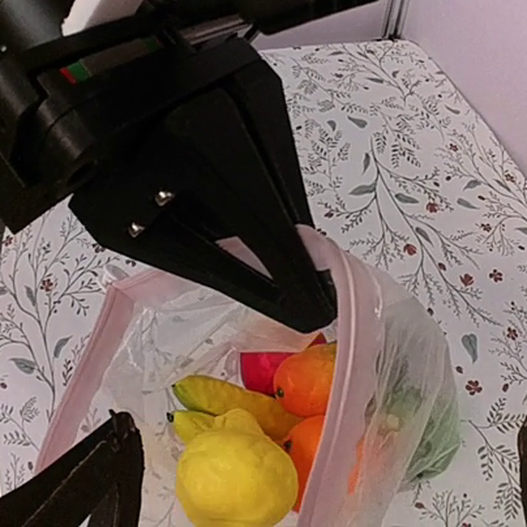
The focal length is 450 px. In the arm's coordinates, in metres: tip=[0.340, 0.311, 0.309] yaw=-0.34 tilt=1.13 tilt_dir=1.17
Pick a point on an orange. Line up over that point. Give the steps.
Orange: at (303, 380)
Going straight down, the gripper lands at: (295, 482)
Gap right in the image: about 0.006 m
Gap up in the image: about 0.072 m
Image right, in the arm's axes = (cos(yaw), sin(yaw)) = (cos(-0.34), sin(-0.34)) = (0.943, -0.333)
Image up, in the arm's axes = (-sin(yaw), cos(yaw)) = (0.333, 0.943)
Move = gap right * image right + gap up * image up = 0.006 * (0.943, -0.333) + 0.072 * (0.333, 0.943) = (0.030, 0.066) m
Target = tip + move = (0.340, 0.311) + (0.030, 0.066) = (0.370, 0.377) m
Length of the move = sqrt(0.030^2 + 0.066^2) = 0.072 m
Lined up before the move (within 0.02 m)? 0.072 >= 0.02, so no
